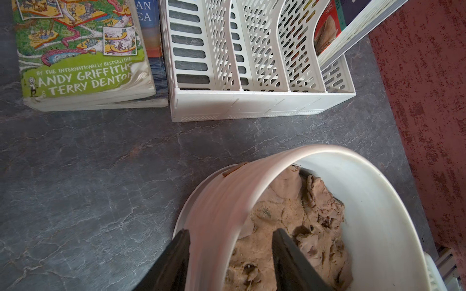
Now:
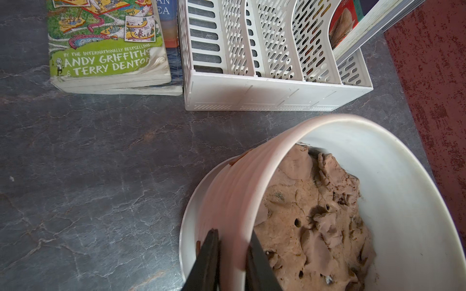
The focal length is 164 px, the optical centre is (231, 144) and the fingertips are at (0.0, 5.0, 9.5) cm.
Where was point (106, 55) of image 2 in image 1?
[84, 71]
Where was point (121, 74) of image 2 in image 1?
[101, 91]
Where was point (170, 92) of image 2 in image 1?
[155, 105]
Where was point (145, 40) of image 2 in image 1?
[125, 54]
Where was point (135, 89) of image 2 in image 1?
[118, 104]
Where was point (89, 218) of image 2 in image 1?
[76, 241]
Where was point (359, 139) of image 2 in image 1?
[346, 168]
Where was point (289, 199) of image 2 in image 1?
[275, 216]
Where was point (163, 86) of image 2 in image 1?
[147, 100]
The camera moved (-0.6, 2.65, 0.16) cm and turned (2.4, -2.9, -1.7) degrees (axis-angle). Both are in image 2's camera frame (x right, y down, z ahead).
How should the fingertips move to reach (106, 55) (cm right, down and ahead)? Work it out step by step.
Match in image 1: (84, 71)
Lens distortion: small
With the camera's turn undone = (84, 71) rotated by (-2.4, 2.9, 1.7) degrees = (103, 78)
Disparity in y = 78 − 55 = 23 px
Pixels from centre = 78 − 144 = -66 px
Depth = (focal length × move down − pixels from centre × move ahead) ÷ disparity = (164 × 2.65 − (-66) × 0.16) ÷ 23 = (434.6 − (-10.56)) ÷ 23 = 445.16 ÷ 23 = 19.4 cm
Right of the camera ≈ -14.8 cm
Down from the camera ≈ -10.0 cm
From the fingertips = (right, down, depth) − fingertips = (-14.8, -10.0, 19.4) − (0.0, 5.0, 9.5) = (-14.8, -15.0, 9.9) cm
Between the fingers? no
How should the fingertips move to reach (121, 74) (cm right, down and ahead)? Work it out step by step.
Match in image 1: (101, 91)
Lens distortion: small
With the camera's turn undone = (101, 91) rotated by (-2.4, 2.9, 1.7) degrees = (117, 97)
Disparity in y = 97 − 74 = 23 px
Pixels from centre = 97 − 144 = -47 px
Depth = (focal length × move down − pixels from centre × move ahead) ÷ disparity = (164 × 2.65 − (-47) × 0.16) ÷ 23 = (434.6 − (-7.52)) ÷ 23 = 442.12 ÷ 23 = 19.2 cm
Right of the camera ≈ -12.9 cm
Down from the camera ≈ -7.8 cm
From the fingertips = (right, down, depth) − fingertips = (-12.9, -7.8, 19.2) − (0.0, 5.0, 9.5) = (-12.9, -12.8, 9.7) cm
Between the fingers? no
